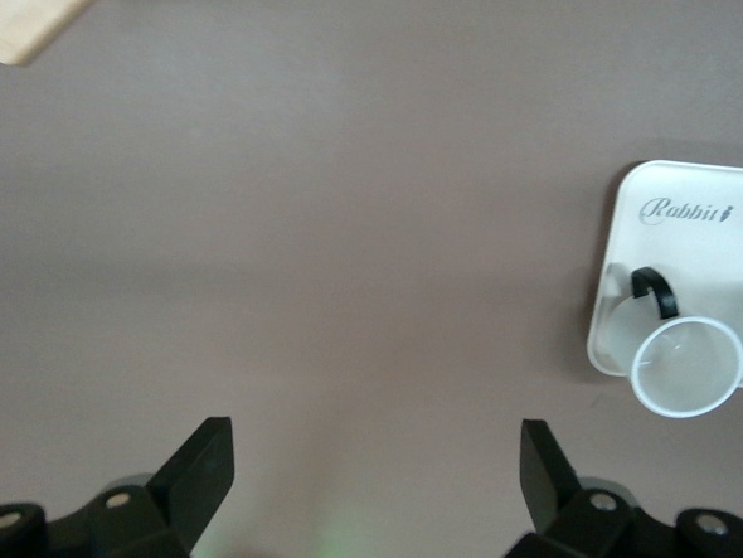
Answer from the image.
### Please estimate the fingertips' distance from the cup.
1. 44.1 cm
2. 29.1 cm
1.

